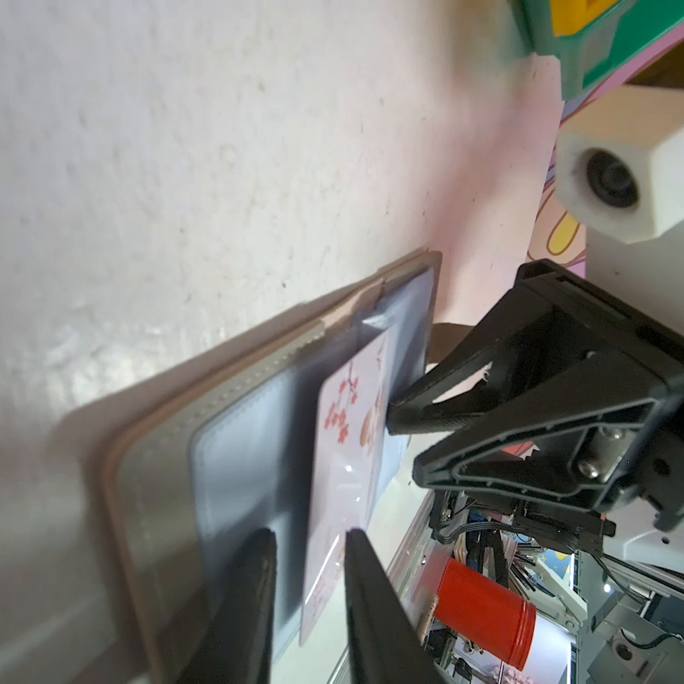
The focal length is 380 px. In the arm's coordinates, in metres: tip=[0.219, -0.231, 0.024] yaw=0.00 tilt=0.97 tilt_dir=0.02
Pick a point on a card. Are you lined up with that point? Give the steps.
Card: pixel (344, 450)
Where the gripper would land if lowered vertically: (254, 524)
Offset right in the picture: about 0.030 m
Offset up in the picture: about 0.008 m
Picture right, in the arm's axes = (cos(yaw), sin(yaw)) = (cos(0.00), sin(0.00)) = (1.000, 0.000)
Picture up, in the arm's axes = (-sin(yaw), cos(yaw)) = (0.000, 1.000)
Move = offset right * picture right + offset up * picture up = 0.030 * (1.000, 0.000) + 0.008 * (0.000, 1.000) = (0.030, 0.008) m
New position = tip + move = (0.219, -0.231) + (0.030, 0.008) = (0.249, -0.223) m
Distance to move = sqrt(0.030^2 + 0.008^2) = 0.031 m
Lined up (within 0.02 m)? 0.031 >= 0.02, so no
